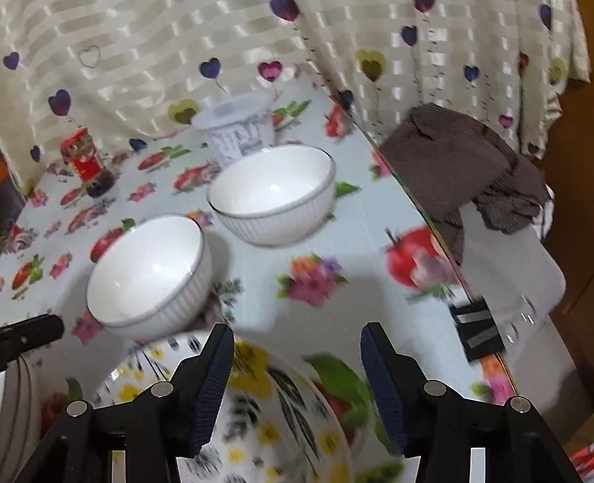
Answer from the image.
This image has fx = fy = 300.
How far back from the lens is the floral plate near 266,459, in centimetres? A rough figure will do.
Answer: 15 centimetres from the camera.
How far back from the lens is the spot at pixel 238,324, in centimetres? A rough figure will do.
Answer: 24 centimetres from the camera.
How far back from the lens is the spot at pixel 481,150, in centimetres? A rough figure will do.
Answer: 51 centimetres from the camera.
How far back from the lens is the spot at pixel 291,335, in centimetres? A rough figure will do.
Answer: 22 centimetres from the camera.
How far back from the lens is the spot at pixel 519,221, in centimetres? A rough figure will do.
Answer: 48 centimetres from the camera.
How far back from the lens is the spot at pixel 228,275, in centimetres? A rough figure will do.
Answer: 28 centimetres from the camera.
